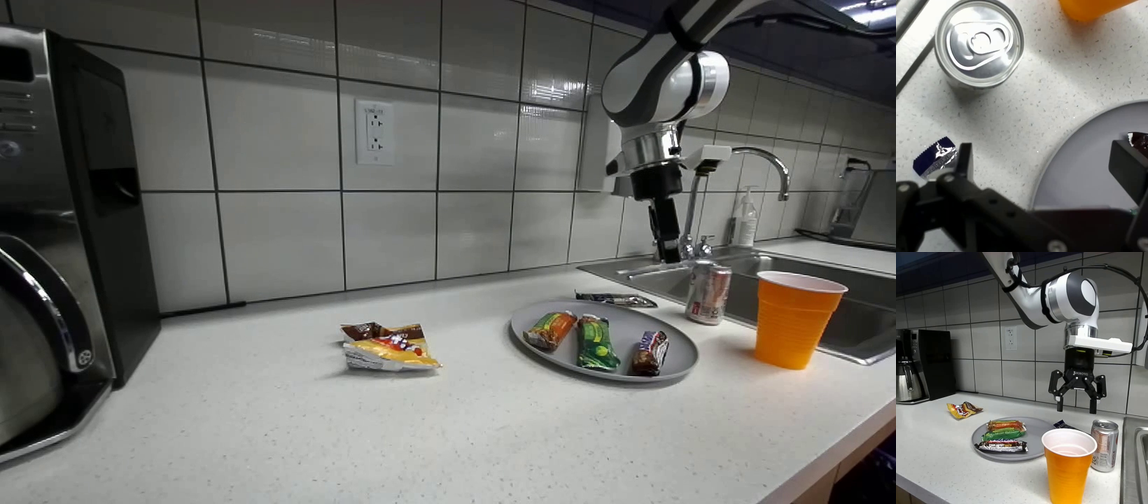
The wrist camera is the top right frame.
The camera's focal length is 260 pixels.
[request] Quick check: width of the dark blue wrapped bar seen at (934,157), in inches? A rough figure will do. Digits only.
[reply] 1
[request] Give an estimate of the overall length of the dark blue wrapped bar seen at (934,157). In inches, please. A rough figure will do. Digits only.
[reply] 2
